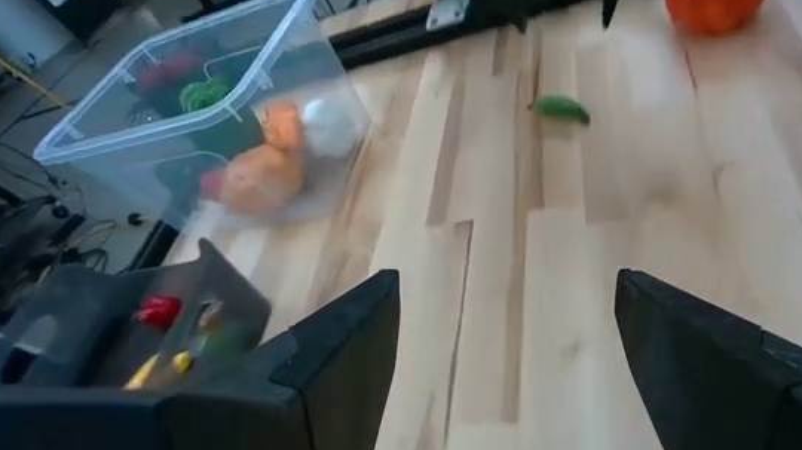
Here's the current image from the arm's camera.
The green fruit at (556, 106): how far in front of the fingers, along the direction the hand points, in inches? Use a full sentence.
The axial distance from the jaws to the green fruit at (556, 106) is 12.9 inches.

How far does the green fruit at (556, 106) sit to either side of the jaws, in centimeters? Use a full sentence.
Lining my fingers up with the green fruit at (556, 106) takes a sideways move of 6.7 centimeters right.

